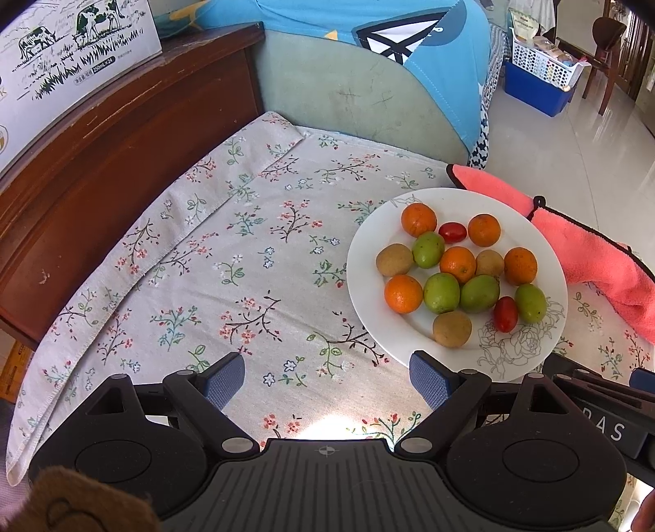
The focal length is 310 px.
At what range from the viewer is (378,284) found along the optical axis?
0.251 metres

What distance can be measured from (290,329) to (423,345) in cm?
10.4

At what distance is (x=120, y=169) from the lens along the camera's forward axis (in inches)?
9.68

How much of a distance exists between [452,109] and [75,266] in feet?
1.489

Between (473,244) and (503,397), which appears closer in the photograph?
(503,397)

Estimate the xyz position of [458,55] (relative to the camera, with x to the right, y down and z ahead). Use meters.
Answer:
(0.144, -0.252, 0.246)

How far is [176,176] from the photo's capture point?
0.322 meters

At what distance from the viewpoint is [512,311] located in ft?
0.685

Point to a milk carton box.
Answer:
[61, 53]

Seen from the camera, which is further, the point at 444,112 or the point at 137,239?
the point at 444,112

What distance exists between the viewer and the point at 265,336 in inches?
9.49

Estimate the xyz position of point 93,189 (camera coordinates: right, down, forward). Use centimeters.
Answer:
(-23.0, -9.2, 22.5)

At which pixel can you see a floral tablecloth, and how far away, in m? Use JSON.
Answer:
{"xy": [245, 266], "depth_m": 0.280}

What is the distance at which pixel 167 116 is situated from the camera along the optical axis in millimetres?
271

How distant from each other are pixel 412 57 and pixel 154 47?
31.0 cm

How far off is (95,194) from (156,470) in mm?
296

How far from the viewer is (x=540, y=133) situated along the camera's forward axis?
103.0 cm

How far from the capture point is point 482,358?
0.204 meters

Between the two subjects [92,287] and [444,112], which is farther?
[444,112]
